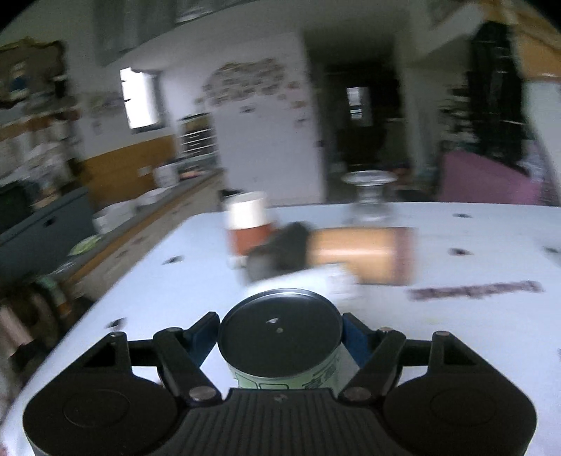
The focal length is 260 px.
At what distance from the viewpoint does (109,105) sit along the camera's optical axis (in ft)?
5.67

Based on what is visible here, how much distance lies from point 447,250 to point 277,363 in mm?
370

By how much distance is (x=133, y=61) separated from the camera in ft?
5.78

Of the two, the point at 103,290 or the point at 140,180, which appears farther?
the point at 140,180

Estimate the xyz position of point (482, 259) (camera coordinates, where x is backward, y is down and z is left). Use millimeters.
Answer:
(-320, 7, -320)

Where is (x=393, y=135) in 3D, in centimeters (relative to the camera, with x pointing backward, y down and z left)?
(-336.2, -178.8, -170.2)

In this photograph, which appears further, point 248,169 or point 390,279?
point 248,169

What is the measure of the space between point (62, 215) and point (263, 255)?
1.52 meters

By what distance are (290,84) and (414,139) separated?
1.43m

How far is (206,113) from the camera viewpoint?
2554 millimetres

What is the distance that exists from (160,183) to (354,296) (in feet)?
8.57

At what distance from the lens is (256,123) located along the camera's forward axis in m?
2.57

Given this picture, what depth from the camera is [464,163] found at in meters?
0.96

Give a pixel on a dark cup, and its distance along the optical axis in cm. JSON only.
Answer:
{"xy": [277, 249], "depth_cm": 29.4}

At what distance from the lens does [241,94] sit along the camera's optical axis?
2.43m

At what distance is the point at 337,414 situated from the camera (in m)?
0.05

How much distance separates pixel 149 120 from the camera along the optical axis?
246.6 centimetres

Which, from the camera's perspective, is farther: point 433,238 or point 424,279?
point 433,238

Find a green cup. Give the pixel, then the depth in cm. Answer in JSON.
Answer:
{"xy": [281, 337], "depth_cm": 12.7}
